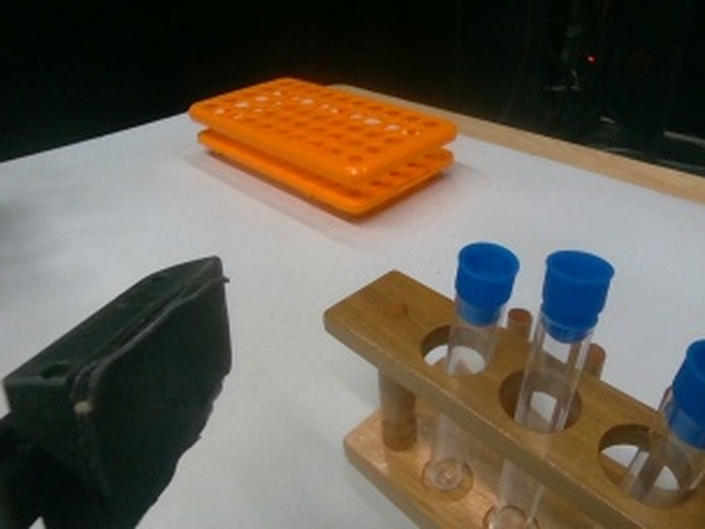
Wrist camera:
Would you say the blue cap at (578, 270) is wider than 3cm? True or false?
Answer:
False.
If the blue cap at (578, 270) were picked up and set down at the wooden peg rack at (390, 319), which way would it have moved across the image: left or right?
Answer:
Left.
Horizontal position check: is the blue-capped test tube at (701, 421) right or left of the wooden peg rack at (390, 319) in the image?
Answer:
Right.
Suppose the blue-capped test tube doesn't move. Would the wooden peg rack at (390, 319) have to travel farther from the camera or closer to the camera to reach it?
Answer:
Closer.
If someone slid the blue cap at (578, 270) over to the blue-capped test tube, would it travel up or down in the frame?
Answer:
Down.
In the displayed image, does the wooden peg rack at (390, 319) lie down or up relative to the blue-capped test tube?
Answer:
Up.
